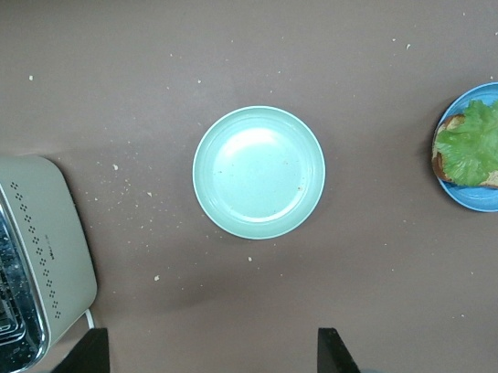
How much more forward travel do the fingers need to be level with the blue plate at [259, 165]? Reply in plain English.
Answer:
The blue plate at [259, 165]: 389 mm.
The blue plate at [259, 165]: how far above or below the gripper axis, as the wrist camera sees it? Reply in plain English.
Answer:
84 mm up.
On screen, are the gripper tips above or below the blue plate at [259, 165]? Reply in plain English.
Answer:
The gripper tips appear below the blue plate at [259, 165] in the 2D image.
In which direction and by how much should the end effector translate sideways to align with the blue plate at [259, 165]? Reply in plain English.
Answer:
Looks like 44 mm to the right.
